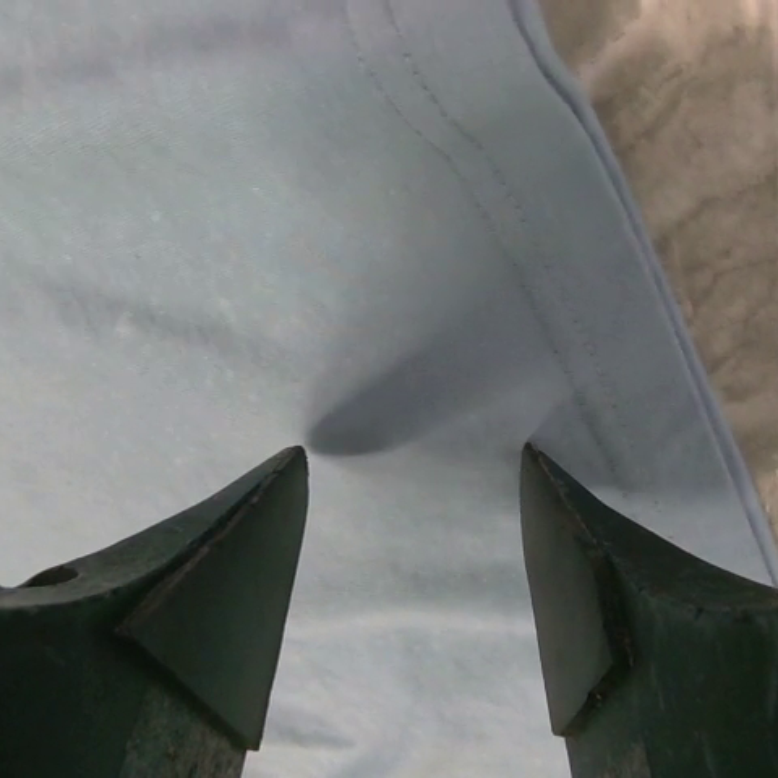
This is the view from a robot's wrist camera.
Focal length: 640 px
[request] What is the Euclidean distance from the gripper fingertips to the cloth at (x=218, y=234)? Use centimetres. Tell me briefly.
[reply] I'd put it at 6.7 cm.
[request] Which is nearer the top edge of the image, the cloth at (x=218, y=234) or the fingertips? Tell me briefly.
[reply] The cloth at (x=218, y=234) is closer to the top edge than the fingertips.
